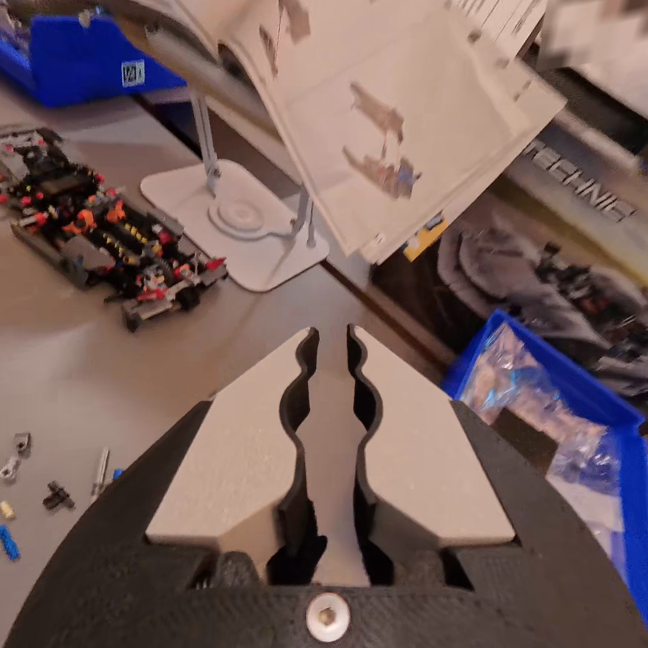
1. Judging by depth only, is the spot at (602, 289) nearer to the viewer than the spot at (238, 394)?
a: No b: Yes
a
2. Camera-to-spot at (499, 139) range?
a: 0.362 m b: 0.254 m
a
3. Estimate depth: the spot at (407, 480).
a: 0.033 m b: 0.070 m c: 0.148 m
b
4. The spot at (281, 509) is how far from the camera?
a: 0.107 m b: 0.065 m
b
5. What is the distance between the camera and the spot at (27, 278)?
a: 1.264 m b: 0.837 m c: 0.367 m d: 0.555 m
c
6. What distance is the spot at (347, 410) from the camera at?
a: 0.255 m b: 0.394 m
b
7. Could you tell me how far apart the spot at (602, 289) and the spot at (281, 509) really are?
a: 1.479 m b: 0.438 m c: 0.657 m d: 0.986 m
b
